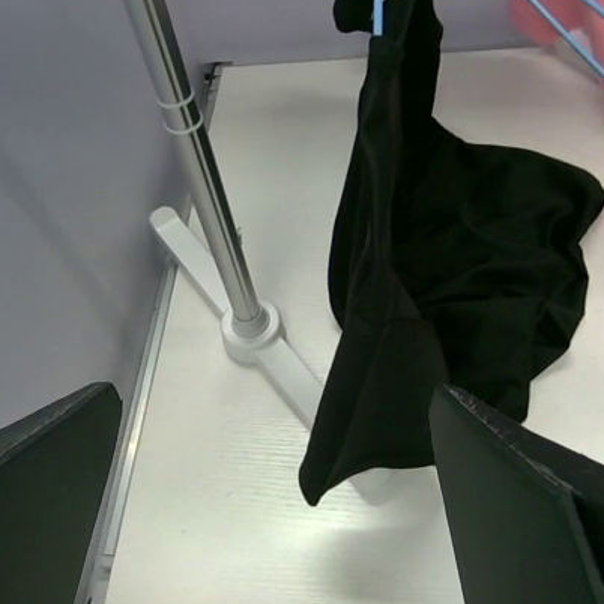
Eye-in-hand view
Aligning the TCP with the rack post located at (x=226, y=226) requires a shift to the left.
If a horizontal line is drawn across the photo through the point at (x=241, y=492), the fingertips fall above it.
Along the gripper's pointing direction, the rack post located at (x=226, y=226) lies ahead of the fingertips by 23.7 centimeters.
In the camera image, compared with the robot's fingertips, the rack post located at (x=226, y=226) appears higher.
